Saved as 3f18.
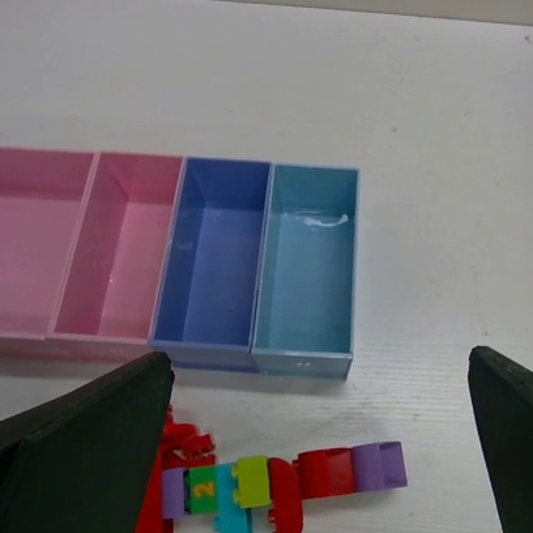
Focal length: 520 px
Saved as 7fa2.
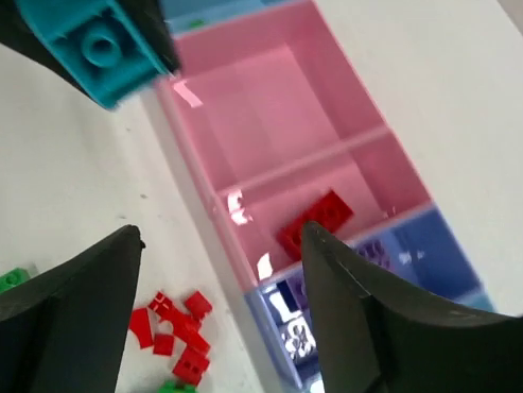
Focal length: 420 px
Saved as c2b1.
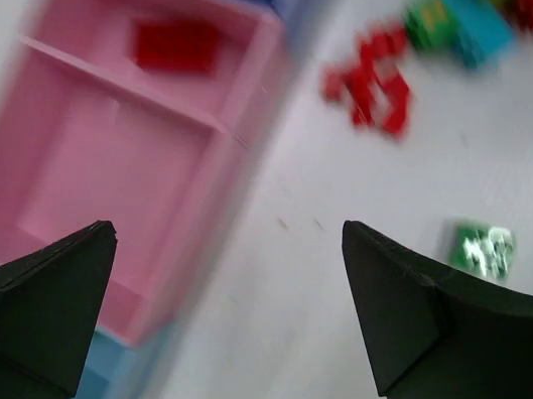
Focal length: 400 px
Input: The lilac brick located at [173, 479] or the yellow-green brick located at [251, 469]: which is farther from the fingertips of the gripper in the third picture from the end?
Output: lilac brick
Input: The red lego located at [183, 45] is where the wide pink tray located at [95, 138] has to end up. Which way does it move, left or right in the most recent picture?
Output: right
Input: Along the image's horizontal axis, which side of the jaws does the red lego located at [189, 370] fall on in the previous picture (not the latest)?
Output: left
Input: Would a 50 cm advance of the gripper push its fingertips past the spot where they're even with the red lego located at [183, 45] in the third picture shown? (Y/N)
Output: Y
